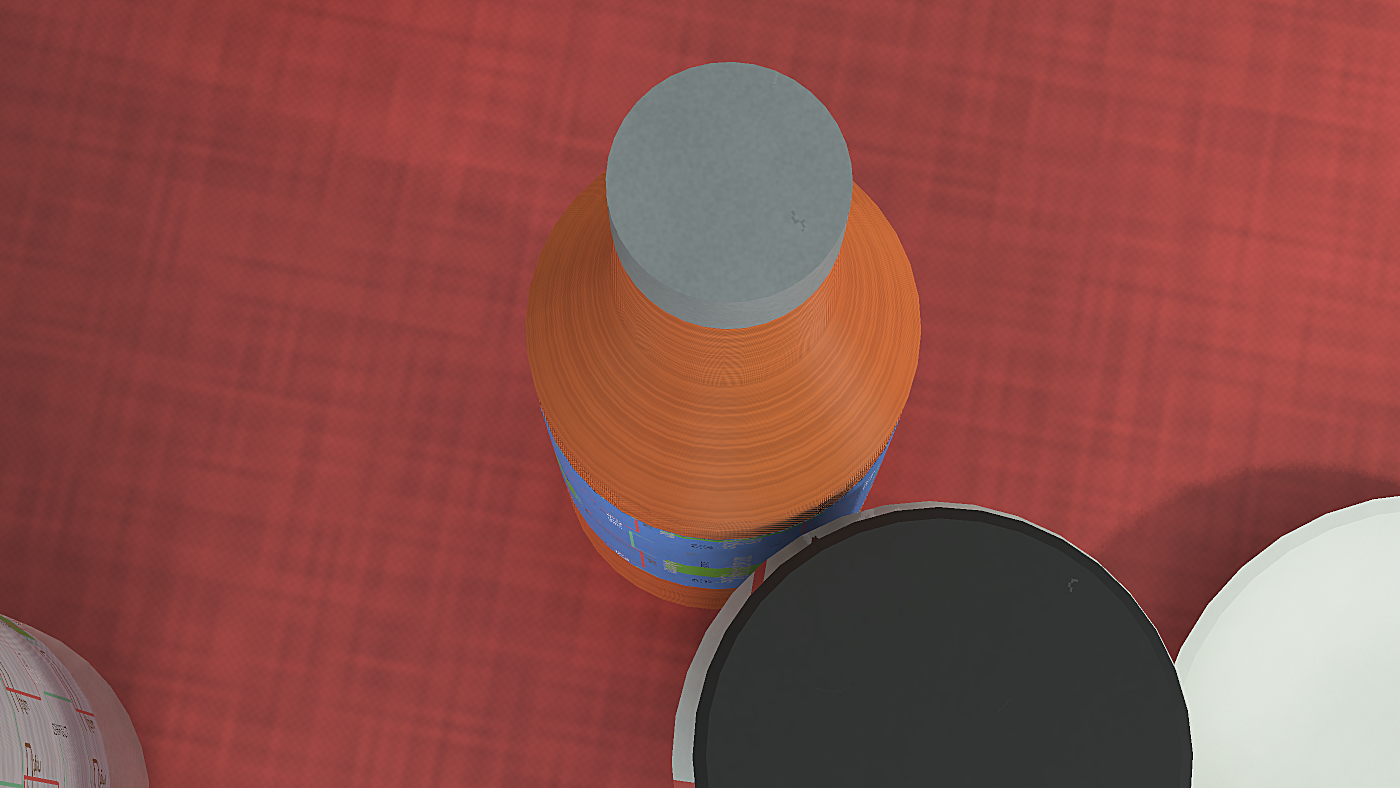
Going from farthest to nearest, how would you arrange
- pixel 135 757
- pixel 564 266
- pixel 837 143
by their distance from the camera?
pixel 135 757 → pixel 564 266 → pixel 837 143

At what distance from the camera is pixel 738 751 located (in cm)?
45.3

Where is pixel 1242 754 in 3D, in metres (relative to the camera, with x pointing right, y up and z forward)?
(0.104, -0.069, 0.580)

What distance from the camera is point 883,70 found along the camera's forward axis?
60.9cm

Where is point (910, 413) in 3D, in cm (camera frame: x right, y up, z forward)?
(4.1, -0.4, 59.7)

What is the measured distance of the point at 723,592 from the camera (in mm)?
559

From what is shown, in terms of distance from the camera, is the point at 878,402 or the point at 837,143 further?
the point at 878,402

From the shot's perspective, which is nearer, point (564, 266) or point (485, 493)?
point (564, 266)

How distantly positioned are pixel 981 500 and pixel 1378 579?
0.254 ft

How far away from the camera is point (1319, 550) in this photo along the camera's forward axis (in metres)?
0.57

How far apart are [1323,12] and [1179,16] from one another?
0.095 feet

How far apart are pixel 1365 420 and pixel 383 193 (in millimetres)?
199

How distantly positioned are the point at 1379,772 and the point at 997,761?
0.513 ft

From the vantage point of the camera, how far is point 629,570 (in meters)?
0.57

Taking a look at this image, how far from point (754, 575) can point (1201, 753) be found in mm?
136

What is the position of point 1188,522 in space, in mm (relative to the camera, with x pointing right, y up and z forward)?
(96, -25, 594)

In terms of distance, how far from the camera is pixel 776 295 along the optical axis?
36.7 centimetres

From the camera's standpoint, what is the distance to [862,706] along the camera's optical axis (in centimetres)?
45.4

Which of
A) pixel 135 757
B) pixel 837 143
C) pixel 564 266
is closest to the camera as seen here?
pixel 837 143

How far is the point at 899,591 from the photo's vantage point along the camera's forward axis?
1.498 ft

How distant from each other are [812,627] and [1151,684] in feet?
0.17

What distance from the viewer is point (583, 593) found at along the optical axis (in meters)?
0.59

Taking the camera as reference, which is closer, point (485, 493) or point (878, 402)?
point (878, 402)
